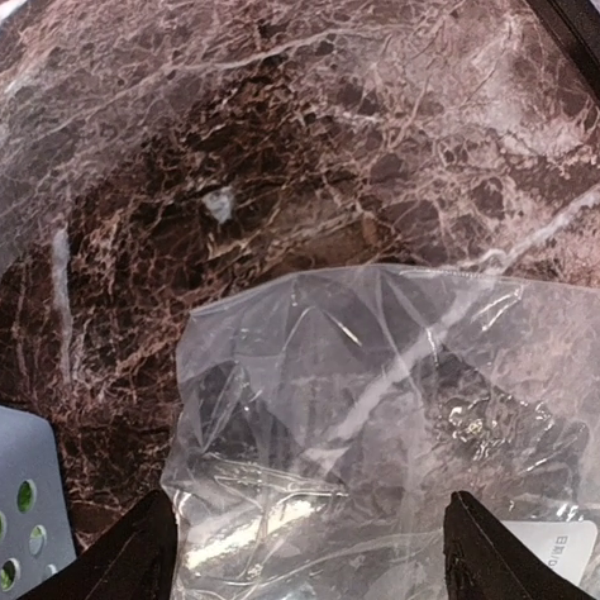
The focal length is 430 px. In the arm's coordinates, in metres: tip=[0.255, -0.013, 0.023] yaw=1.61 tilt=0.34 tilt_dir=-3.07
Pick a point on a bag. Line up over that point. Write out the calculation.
Bag: at (355, 394)
Where the gripper would land: (310, 486)
Error right in the image ≈ 0.011 m
Error up in the image ≈ 0.027 m
Image right, in the arm's axes = (cos(yaw), sin(yaw)) = (cos(1.61), sin(1.61)) = (-0.039, 0.999)
Image up, in the arm's axes = (-sin(yaw), cos(yaw)) = (-0.999, -0.039)
Move = error right × image right + error up × image up = 0.011 × (-0.039, 0.999) + 0.027 × (-0.999, -0.039) = (-0.027, 0.010) m
Goal = tip + move = (0.255, -0.013) + (-0.027, 0.010) = (0.228, -0.003) m
Distance to move = √((-0.027)² + 0.010²) = 0.029 m
Lined up already (within 0.02 m)? 0.029 ≥ 0.02, so no
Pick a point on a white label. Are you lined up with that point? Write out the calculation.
White label: at (561, 543)
Where the gripper would land: (310, 486)
Error right in the image ≈ 0.082 m
Error up in the image ≈ -0.031 m
Image right, in the arm's axes = (cos(yaw), sin(yaw)) = (cos(1.61), sin(1.61)) = (-0.039, 0.999)
Image up, in the arm's axes = (-sin(yaw), cos(yaw)) = (-0.999, -0.039)
Move = error right × image right + error up × image up = 0.082 × (-0.039, 0.999) + (-0.031) × (-0.999, -0.039) = (0.028, 0.083) m
Goal = tip + move = (0.255, -0.013) + (0.028, 0.083) = (0.283, 0.070) m
Distance to move = √(0.028² + 0.083²) = 0.088 m
Lined up (within 0.02 m)? 0.088 ≥ 0.02, so no
